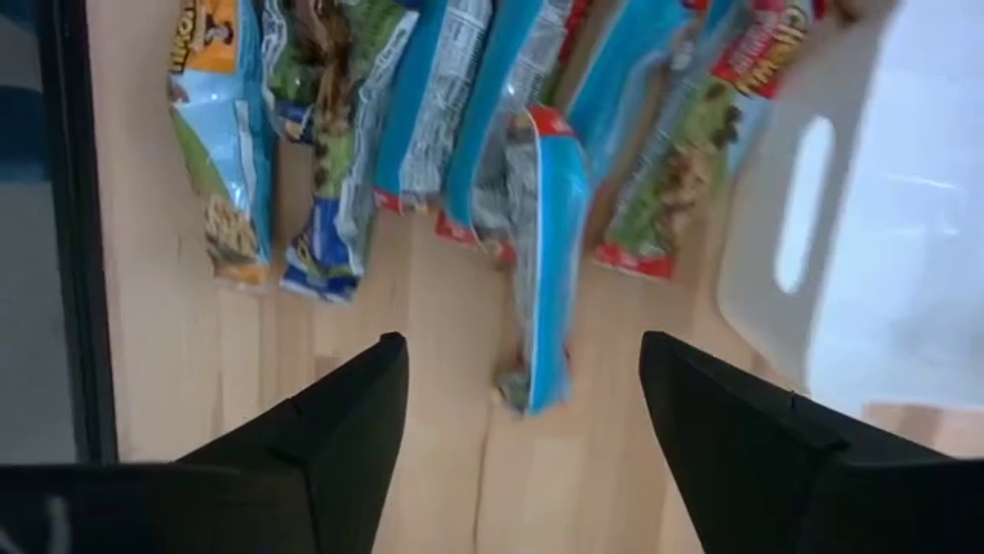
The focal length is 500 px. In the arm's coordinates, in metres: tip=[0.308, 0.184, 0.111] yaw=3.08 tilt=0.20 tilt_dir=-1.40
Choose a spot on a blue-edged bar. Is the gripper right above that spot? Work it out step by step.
Blue-edged bar: pixel (541, 263)
Spot straight below the gripper: (529, 287)
Offset right in the picture ≈ 0.004 m
Offset up in the picture ≈ 0.009 m
Picture right, in the arm's axes = (cos(yaw), sin(yaw)) = (cos(3.08), sin(3.08)) = (-0.998, 0.062)
Picture up, in the arm's axes = (-sin(yaw), cos(yaw)) = (-0.062, -0.998)
Move = offset right · picture right + offset up · picture up = 0.004 · (-0.998, 0.062) + 0.009 · (-0.062, -0.998) = (-0.005, -0.009) m
New position = tip + move = (0.308, 0.184) + (-0.005, -0.009) = (0.303, 0.175) m
Distance to move = √((-0.005)² + (-0.009)²) = 0.010 m
Lined up (within 0.02 m)? 0.010 < 0.02, so yes
